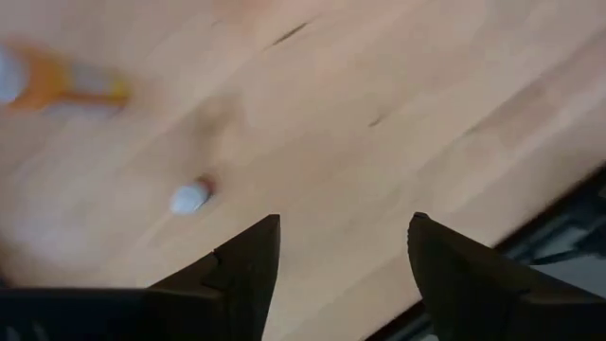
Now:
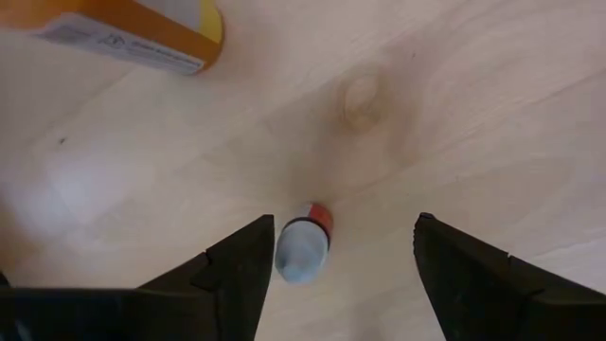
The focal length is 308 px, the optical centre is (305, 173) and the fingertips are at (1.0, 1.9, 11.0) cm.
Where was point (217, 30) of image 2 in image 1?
[122, 91]
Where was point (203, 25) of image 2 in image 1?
[113, 91]
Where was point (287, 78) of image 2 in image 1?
[171, 107]
